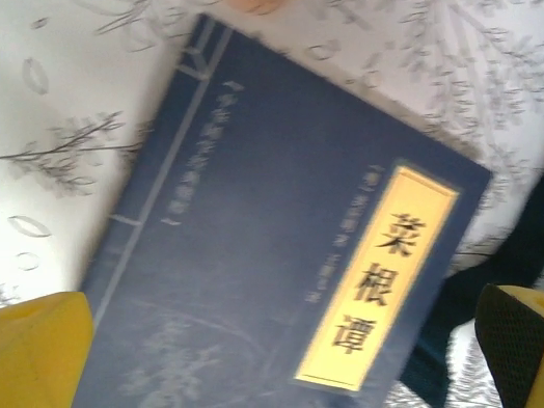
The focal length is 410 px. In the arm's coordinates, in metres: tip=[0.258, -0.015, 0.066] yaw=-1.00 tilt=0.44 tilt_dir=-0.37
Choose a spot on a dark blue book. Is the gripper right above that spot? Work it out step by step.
Dark blue book: at (288, 223)
Where the gripper would land: (238, 238)
Gap right in the picture ≈ 0.017 m
Gap up in the picture ≈ 0.003 m
Picture right, in the arm's axes = (cos(yaw), sin(yaw)) = (cos(-1.00), sin(-1.00)) = (0.540, -0.841)
Picture up, in the arm's axes = (-sin(yaw), cos(yaw)) = (0.841, 0.540)
Move = gap right · picture right + gap up · picture up = 0.017 · (0.540, -0.841) + 0.003 · (0.841, 0.540) = (0.012, -0.013) m
Target = tip + move = (0.258, -0.015) + (0.012, -0.013) = (0.270, -0.028) m
Length of the move = √(0.012² + (-0.013)²) = 0.018 m
Lined up (within 0.02 m)? 0.018 < 0.02, so yes
